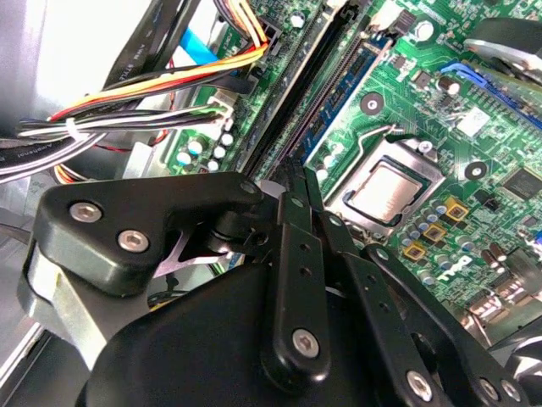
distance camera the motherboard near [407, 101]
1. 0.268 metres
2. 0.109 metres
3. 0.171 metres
3. 0.171 metres

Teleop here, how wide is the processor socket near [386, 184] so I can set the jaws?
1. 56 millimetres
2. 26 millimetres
1. 56 millimetres

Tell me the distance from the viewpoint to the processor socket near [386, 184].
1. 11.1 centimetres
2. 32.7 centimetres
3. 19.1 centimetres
3. 19.1 centimetres

